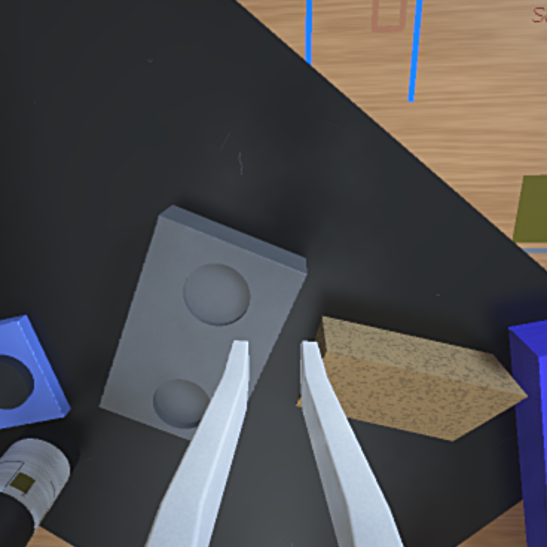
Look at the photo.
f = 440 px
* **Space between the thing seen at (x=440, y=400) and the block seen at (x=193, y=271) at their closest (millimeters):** 23
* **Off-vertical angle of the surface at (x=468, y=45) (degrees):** 90
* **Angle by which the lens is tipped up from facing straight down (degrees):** 20
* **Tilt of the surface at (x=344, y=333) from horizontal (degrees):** 90
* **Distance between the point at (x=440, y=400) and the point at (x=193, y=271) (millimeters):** 149
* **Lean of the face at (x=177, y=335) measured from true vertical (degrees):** 90
